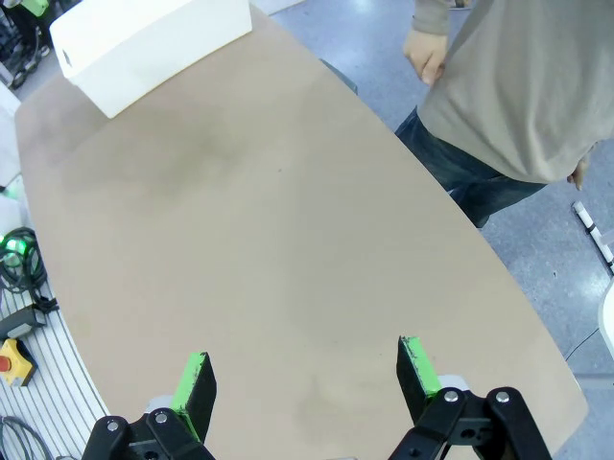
distance camera the spot at pixel (356, 193)
49.1 cm

How much distance separates the camera from the spot at pixel (192, 197)?
50.0 cm

Range to the spot at pixel (419, 393)?
10.3 cm

Length of the straight line joining the spot at pixel (460, 179) and the spot at pixel (356, 193)?
33.5 cm

